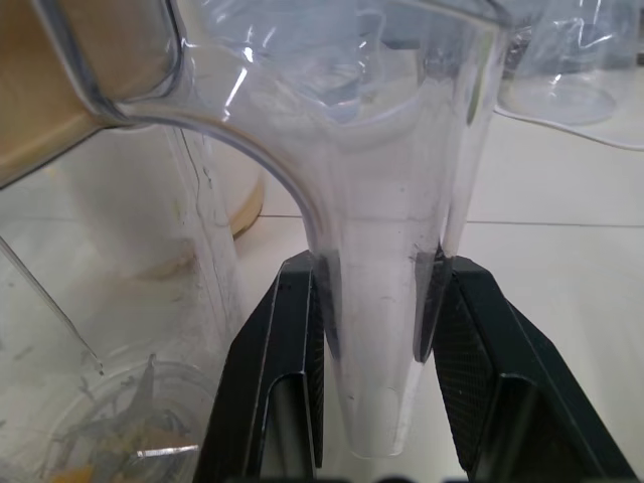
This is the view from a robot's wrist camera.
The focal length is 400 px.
The z-distance from the camera to the surface at [302, 282] is 2.9 in.
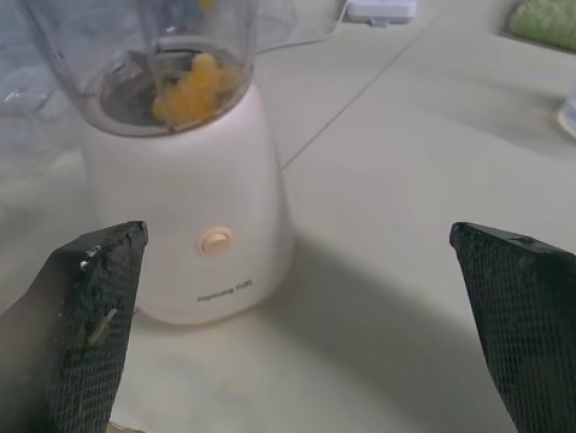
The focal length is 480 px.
The z-distance from the camera to the surface at [340, 93] is 20.4 in.
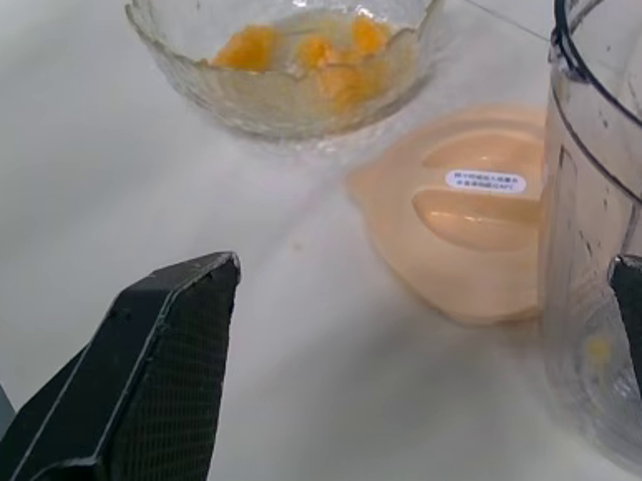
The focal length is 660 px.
The z-distance from the camera to the surface at [327, 377] is 11.5 in.
